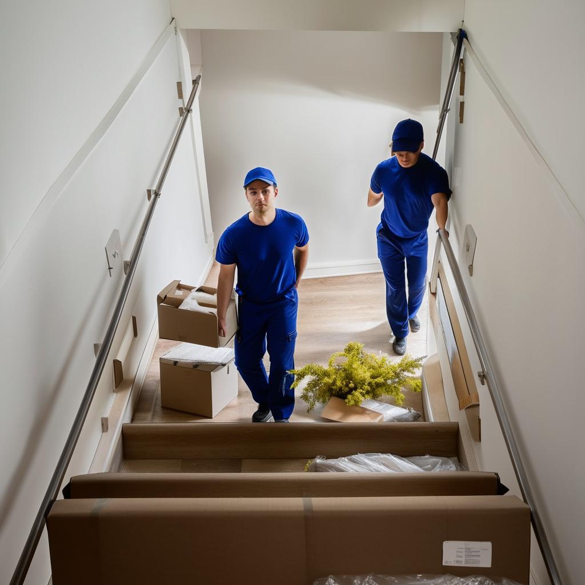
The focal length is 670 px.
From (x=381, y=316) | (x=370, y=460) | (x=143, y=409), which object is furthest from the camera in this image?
(x=381, y=316)

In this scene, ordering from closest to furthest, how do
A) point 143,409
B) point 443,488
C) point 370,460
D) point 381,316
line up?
point 443,488, point 370,460, point 143,409, point 381,316

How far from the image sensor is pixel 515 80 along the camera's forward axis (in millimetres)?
2709

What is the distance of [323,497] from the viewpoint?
6.68ft

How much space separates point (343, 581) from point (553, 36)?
6.11 ft

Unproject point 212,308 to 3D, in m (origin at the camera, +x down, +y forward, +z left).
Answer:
(0.09, 3.67, 0.44)

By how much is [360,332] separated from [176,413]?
1.68 m

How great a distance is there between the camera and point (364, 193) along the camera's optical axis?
622cm

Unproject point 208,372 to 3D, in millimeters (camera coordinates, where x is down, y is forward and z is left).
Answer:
(433, 3668, 458)

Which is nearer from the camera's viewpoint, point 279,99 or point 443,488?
point 443,488

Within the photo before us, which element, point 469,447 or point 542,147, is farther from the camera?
point 469,447

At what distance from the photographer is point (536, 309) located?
2.32 metres

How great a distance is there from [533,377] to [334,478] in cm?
77

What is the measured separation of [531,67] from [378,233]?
6.85ft

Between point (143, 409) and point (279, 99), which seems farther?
point (279, 99)

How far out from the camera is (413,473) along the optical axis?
231 cm

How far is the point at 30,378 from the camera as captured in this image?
2.30 metres

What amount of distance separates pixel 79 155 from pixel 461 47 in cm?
237

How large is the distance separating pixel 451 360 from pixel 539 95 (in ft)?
5.59

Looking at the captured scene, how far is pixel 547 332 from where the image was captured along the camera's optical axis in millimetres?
2205

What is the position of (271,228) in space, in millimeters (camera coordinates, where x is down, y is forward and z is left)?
(-336, 3525, 109)

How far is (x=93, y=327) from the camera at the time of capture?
2996 mm

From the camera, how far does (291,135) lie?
598cm
